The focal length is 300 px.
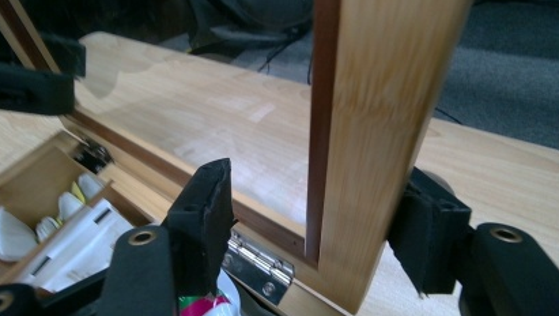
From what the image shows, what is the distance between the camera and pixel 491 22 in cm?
144.1

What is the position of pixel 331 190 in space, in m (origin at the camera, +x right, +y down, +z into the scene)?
(0.012, 0.007, 0.069)

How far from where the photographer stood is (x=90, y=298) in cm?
6.2

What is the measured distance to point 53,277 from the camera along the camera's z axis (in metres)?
0.153

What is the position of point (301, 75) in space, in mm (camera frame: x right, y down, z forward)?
(103, -389, 1399)

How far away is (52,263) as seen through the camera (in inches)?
6.04

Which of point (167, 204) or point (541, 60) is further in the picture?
point (541, 60)

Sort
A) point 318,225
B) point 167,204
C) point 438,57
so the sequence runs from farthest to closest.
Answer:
point 167,204, point 318,225, point 438,57

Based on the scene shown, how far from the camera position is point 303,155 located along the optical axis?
0.852 feet

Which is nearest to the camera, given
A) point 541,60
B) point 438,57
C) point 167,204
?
point 438,57

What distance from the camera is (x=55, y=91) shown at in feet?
0.500

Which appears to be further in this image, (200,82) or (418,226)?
(200,82)

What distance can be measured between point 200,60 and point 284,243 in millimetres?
329

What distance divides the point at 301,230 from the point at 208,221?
5.4cm

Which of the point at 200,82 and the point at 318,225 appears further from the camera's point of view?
the point at 200,82

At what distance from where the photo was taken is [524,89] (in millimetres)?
1142

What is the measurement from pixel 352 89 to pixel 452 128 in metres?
0.243

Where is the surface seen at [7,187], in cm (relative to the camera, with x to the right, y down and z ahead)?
(-17.6, 1.9, 19.0)

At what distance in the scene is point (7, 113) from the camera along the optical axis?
373mm

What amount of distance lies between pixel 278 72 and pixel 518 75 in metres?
1.012

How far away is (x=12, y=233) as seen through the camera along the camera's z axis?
18.0 cm

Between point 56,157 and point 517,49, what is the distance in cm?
168.8

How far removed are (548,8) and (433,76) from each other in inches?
79.39
